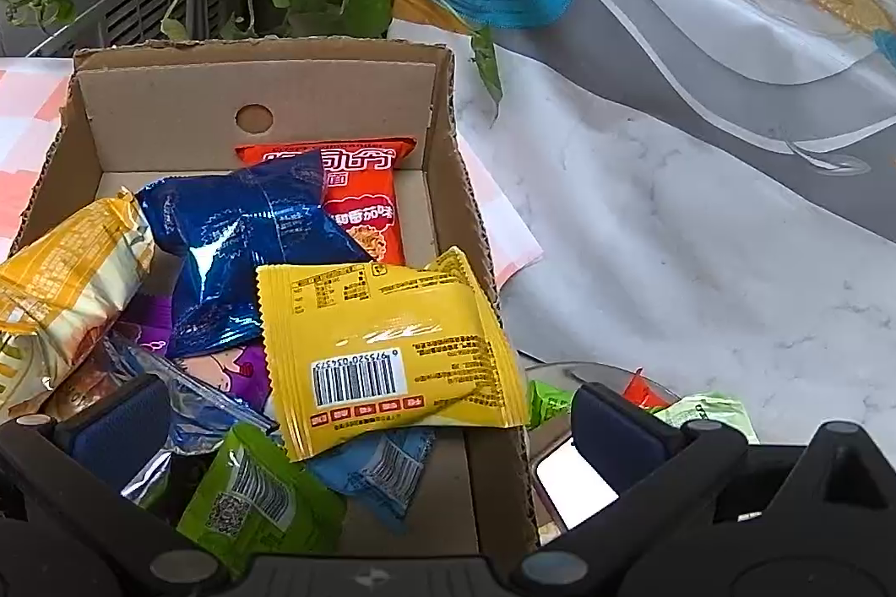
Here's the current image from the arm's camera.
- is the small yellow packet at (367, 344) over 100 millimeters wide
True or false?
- False.
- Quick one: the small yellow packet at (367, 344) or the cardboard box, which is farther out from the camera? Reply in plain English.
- The cardboard box, by depth.
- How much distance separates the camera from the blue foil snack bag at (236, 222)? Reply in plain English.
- 221 millimeters or so.
